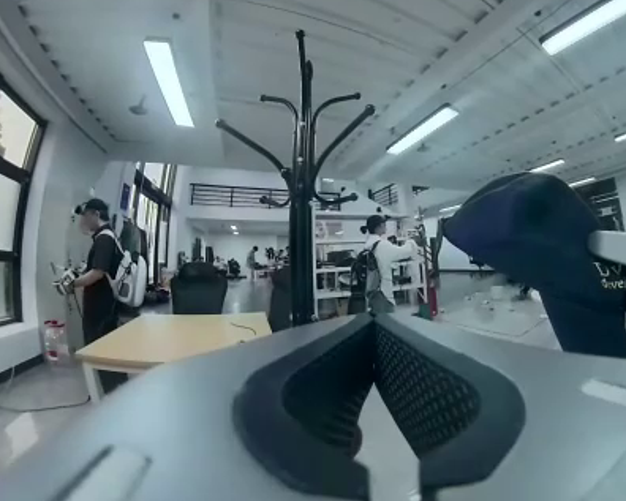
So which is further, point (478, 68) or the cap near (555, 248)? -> Point (478, 68)
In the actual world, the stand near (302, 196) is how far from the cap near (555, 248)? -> 1.5 ft
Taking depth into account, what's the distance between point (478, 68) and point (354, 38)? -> 4.1 ft
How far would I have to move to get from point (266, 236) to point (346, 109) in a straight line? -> 14.3 ft
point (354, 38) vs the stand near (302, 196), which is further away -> Point (354, 38)
